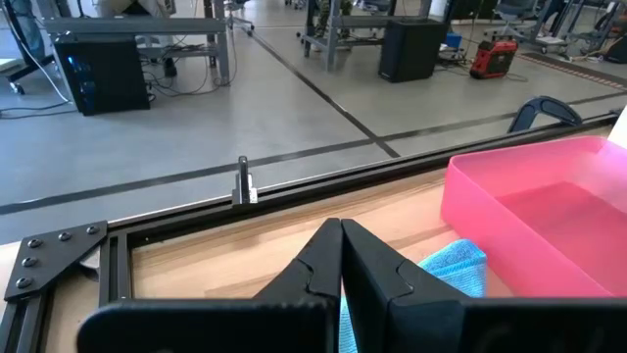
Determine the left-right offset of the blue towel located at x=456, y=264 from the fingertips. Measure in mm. About 111 mm right, I think.
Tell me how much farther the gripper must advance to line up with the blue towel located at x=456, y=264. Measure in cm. 13.7 cm ahead.
